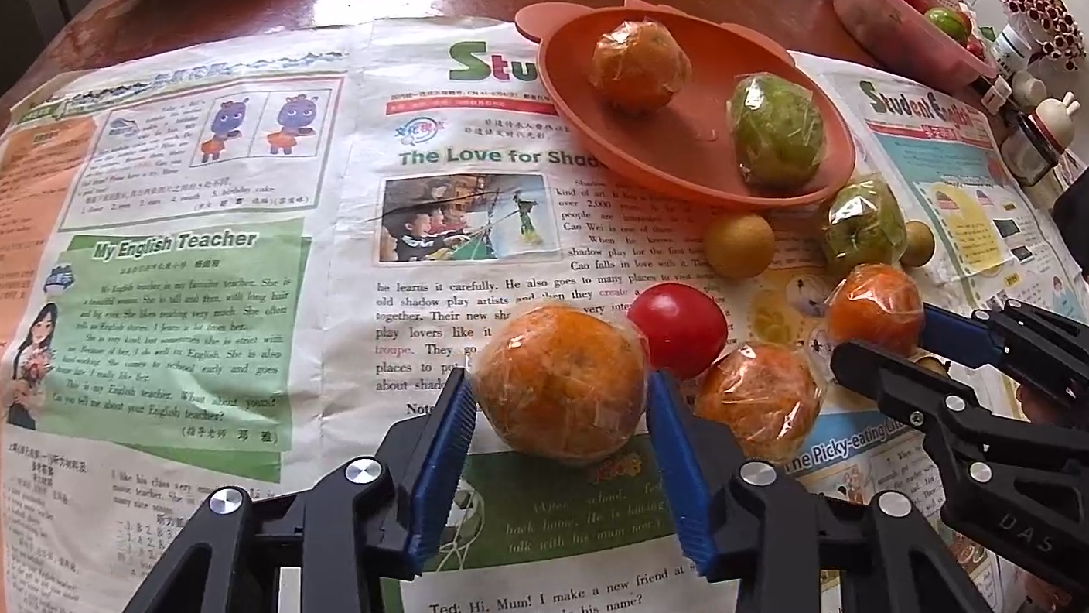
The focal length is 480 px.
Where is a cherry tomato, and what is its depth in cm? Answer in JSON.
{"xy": [681, 324], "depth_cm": 13.1}
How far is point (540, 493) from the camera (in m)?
0.12
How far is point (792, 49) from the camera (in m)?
0.30
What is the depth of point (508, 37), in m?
0.22
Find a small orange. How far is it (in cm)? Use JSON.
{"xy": [878, 303], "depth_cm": 13.5}
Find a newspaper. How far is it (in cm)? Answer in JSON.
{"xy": [230, 258], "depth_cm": 13.8}
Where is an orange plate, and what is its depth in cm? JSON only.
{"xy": [681, 150], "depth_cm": 20.0}
